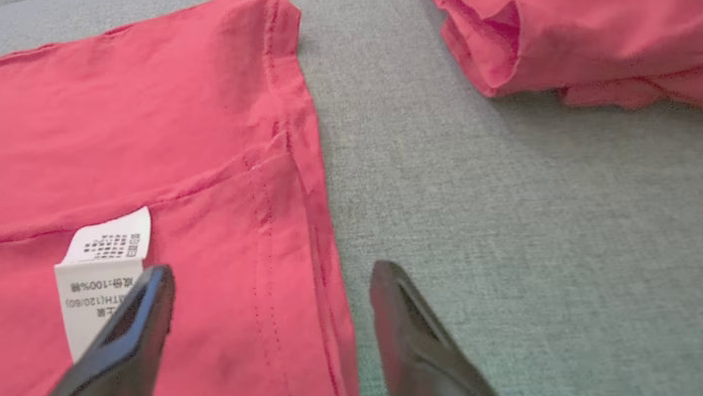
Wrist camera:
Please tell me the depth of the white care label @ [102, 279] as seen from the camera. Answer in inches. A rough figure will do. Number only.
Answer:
5
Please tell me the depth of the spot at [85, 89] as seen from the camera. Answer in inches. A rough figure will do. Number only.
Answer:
9
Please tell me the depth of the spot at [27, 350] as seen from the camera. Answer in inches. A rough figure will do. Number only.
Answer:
5
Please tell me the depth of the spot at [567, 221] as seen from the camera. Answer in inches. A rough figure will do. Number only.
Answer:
7
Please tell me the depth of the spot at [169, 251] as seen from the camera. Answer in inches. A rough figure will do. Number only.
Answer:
6
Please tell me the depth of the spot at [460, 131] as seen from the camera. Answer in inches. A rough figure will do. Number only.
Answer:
8
